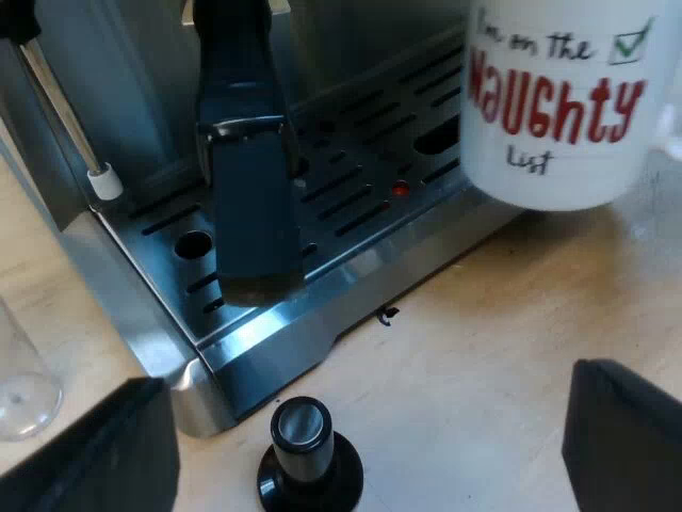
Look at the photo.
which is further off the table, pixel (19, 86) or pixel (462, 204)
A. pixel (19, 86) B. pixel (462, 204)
A

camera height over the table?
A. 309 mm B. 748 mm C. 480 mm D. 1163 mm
A

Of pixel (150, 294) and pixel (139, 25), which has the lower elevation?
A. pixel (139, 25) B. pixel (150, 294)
B

